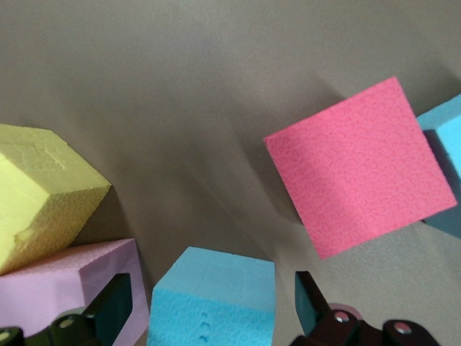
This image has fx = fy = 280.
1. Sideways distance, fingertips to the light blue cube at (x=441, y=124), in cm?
right 9.5 cm
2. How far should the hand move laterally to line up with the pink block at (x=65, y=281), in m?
left 0.072 m
